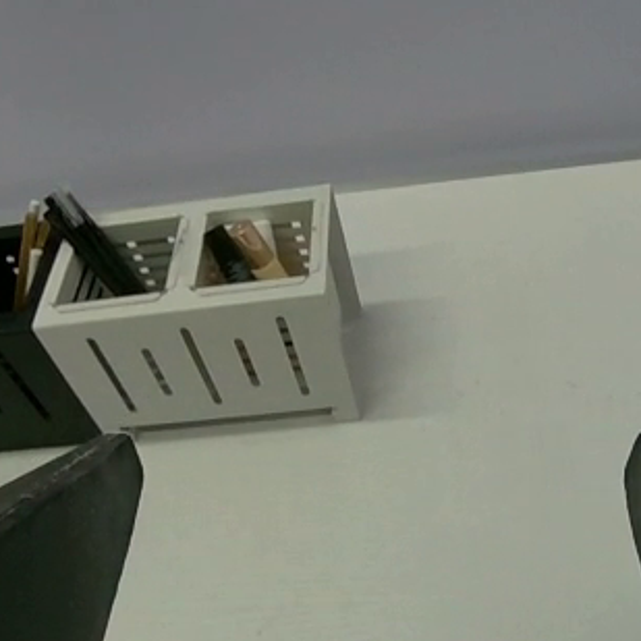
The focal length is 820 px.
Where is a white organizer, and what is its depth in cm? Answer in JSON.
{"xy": [191, 351], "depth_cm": 52.4}
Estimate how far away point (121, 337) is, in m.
0.512
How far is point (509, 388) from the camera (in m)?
0.578
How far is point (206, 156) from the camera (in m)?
0.768
